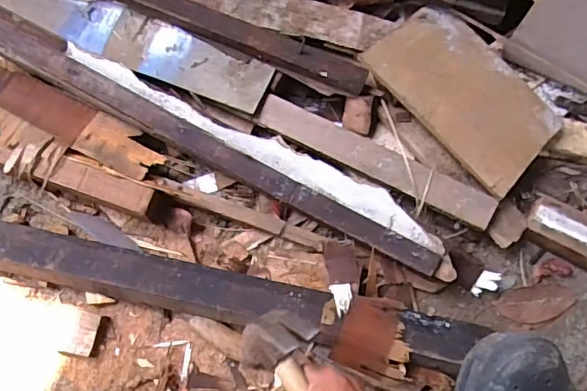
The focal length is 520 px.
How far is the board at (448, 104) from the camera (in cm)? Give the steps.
Endpoints: (396, 26), (532, 162)
Physical size: about 26.7 cm
Size in the image = sqrt((532 - 396)^2 + (162 - 26)^2) = 192 px
Depth = focal length * physical size / size in the image = 520 * 26.7 / 192 = 72.3 cm
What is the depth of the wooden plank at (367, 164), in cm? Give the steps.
Endpoints: (261, 107), (493, 215)
Physical size: about 35.4 cm
Size in the image = sqrt((493 - 261)^2 + (215 - 107)^2) = 256 px
Depth = focal length * physical size / size in the image = 520 * 35.4 / 256 = 71.9 cm
